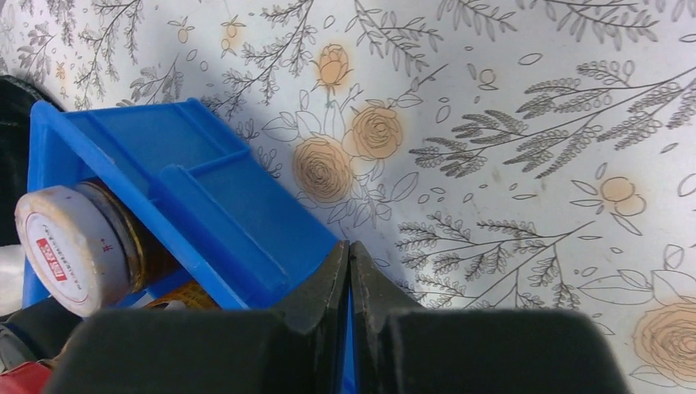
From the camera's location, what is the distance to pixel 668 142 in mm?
126

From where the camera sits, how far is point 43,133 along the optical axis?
0.16 meters

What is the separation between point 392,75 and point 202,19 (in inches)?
4.79

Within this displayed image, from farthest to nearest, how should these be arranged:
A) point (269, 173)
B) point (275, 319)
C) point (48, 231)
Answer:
point (269, 173)
point (48, 231)
point (275, 319)

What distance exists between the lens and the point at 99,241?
0.530 ft

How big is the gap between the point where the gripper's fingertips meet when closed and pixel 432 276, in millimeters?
62

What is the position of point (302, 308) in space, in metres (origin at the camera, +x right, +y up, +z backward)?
(-0.011, -0.023, -0.077)

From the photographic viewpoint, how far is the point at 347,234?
205mm

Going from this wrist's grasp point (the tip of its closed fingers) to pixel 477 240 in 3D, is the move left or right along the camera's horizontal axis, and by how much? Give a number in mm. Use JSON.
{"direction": "right", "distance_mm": 61}

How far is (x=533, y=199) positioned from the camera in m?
0.15

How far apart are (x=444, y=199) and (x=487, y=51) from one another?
2.63 inches

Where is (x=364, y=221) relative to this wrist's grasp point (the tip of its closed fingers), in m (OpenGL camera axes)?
(0.008, 0.007, -0.047)

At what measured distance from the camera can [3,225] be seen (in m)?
0.32

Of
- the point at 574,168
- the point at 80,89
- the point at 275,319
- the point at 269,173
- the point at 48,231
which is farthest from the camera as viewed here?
the point at 80,89

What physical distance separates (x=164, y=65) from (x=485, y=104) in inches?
7.90

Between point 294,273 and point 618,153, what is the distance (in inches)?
5.63

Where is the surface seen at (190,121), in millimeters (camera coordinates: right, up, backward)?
(-90, 45, -197)

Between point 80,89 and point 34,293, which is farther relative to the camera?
point 80,89

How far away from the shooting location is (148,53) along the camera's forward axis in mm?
233

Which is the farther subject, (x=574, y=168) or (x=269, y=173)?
(x=269, y=173)

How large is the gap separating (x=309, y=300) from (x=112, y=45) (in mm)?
263

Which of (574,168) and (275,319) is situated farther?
(574,168)

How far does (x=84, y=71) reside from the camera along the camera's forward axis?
270 mm

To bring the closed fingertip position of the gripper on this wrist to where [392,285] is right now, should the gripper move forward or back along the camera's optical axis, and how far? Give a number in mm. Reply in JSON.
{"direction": "back", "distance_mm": 56}

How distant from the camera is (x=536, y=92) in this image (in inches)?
5.49

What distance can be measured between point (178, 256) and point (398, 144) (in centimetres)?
10.9

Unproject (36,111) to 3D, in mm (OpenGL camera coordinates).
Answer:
(-141, 40, -158)
